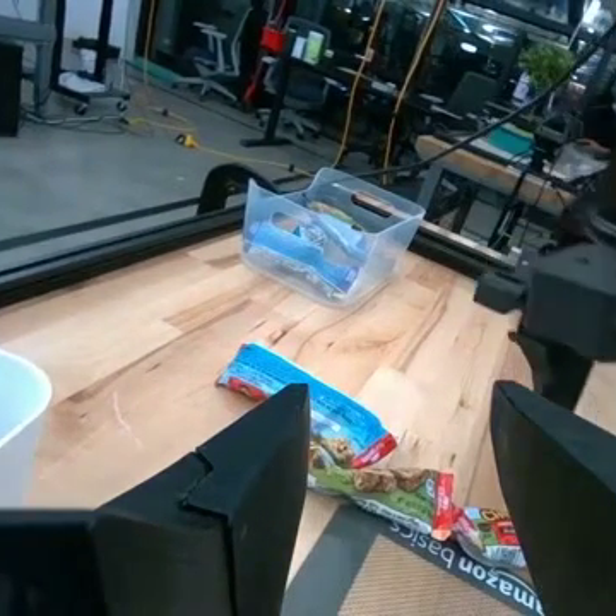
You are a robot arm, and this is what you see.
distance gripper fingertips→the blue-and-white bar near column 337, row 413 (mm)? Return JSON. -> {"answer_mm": 239}
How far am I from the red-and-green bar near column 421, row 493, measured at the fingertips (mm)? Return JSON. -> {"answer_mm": 223}
